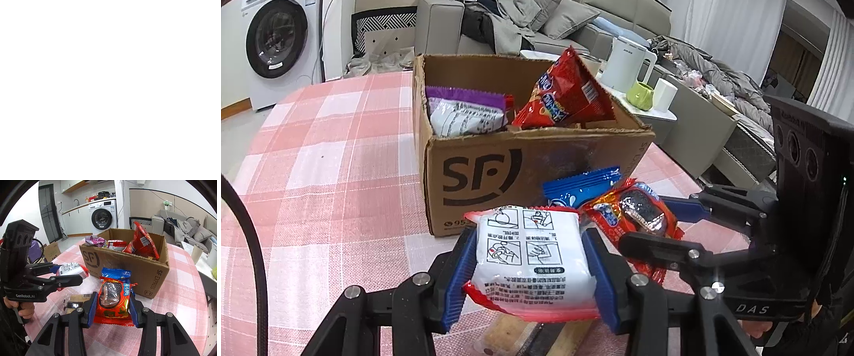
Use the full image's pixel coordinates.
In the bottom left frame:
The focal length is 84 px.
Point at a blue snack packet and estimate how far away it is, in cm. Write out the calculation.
Pixel: (116, 273)
Edges: (101, 271), (130, 277)
Size in pixels = √((130 − 101)² + (277 − 271)²) = 30 px
Physical size ≈ 4.7 cm
Depth = focal length × physical size ÷ size in pixels = 84 × 4.7 ÷ 30 = 13.2 cm
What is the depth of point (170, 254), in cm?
33.8
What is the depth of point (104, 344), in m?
0.128
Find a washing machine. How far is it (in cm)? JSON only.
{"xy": [103, 215], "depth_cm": 151.9}
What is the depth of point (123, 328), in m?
0.152
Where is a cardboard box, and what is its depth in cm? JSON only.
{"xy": [142, 271], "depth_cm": 15.1}
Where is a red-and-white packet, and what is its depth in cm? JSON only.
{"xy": [117, 243], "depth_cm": 23.1}
